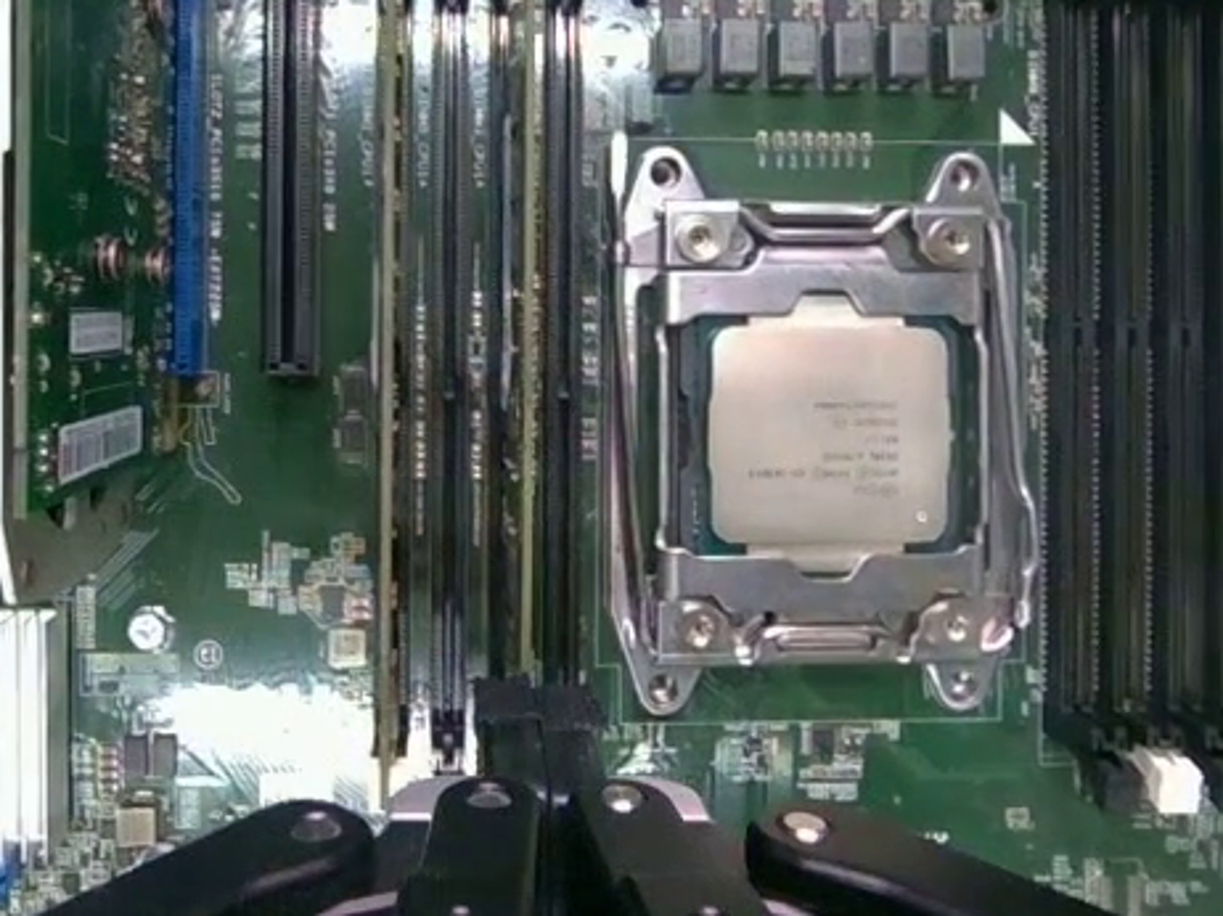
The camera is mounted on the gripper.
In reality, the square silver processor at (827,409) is 0.044 meters wide.
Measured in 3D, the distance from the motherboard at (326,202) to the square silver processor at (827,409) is 0.097 meters.
